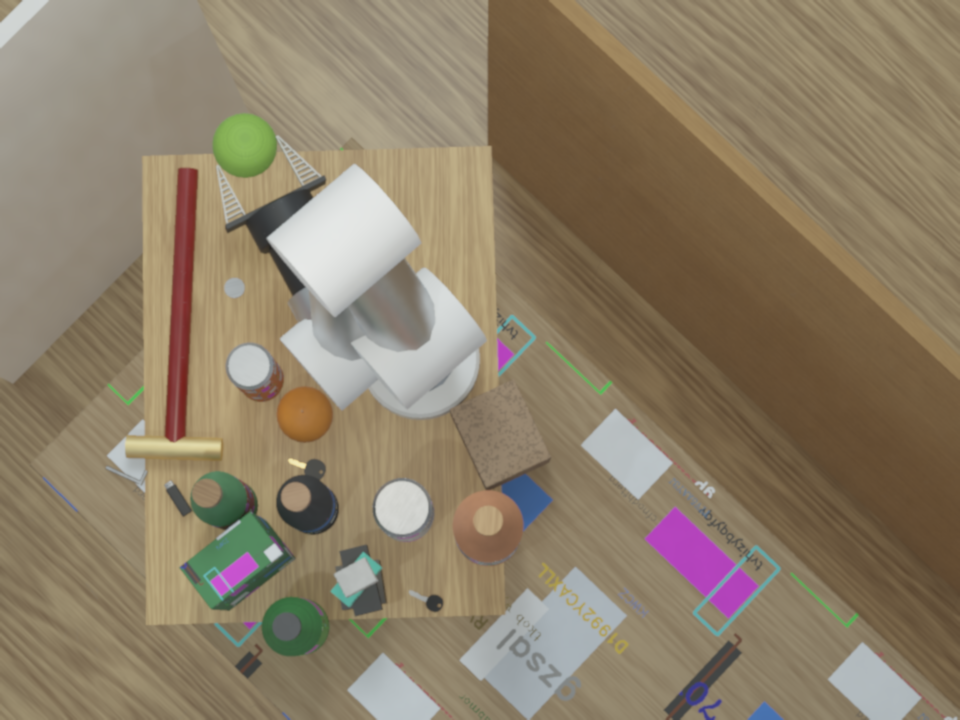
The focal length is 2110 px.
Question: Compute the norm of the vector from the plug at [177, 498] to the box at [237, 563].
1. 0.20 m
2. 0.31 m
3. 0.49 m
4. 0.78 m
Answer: 1.

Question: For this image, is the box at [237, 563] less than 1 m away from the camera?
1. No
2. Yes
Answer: 1.

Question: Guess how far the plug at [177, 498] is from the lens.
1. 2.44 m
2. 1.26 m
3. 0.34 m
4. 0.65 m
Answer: 1.

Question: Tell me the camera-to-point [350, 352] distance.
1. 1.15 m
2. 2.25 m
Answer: 2.

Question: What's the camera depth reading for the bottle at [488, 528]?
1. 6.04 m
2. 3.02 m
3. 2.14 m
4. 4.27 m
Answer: 3.

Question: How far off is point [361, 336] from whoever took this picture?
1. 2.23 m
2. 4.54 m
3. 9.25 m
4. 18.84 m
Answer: 1.

